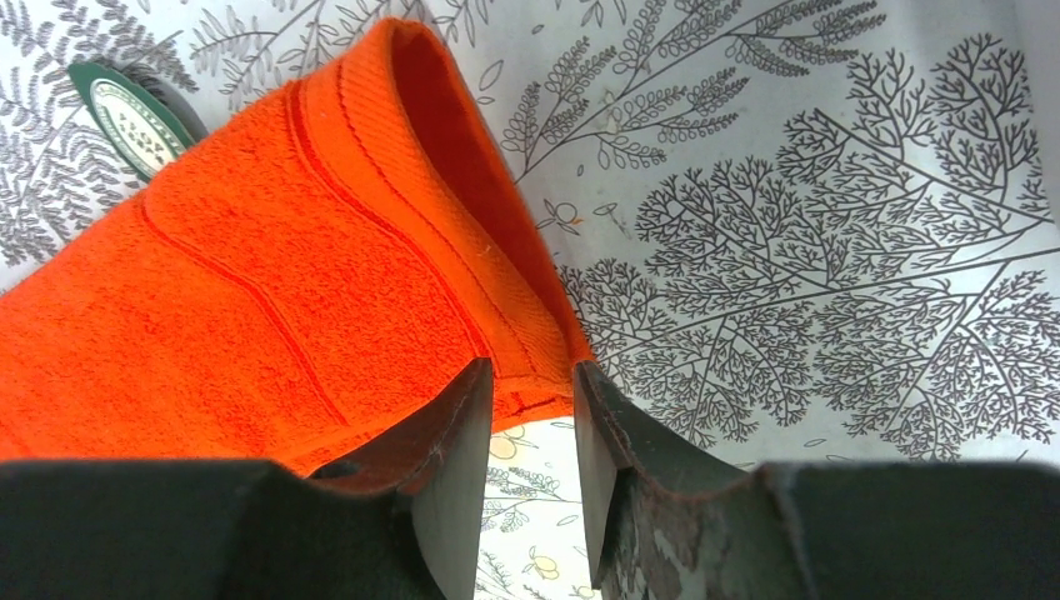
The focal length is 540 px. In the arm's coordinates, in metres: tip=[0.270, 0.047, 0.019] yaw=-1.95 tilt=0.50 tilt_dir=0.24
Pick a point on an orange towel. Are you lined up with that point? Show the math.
Orange towel: at (281, 296)
Where the gripper would land: (540, 354)
Offset right in the picture ≈ -0.090 m
Offset up in the picture ≈ 0.005 m
Picture right, in the arm's axes = (cos(yaw), sin(yaw)) = (cos(-1.95), sin(-1.95)) = (-0.370, -0.929)
Picture up, in the arm's axes = (-sin(yaw), cos(yaw)) = (0.929, -0.370)
Move = offset right * picture right + offset up * picture up = -0.090 * (-0.370, -0.929) + 0.005 * (0.929, -0.370) = (0.038, 0.082) m
New position = tip + move = (0.270, 0.047) + (0.038, 0.082) = (0.308, 0.129) m
Length of the move = sqrt(0.038^2 + 0.082^2) = 0.090 m
Lined up (within 0.02 m)? 0.090 >= 0.02, so no
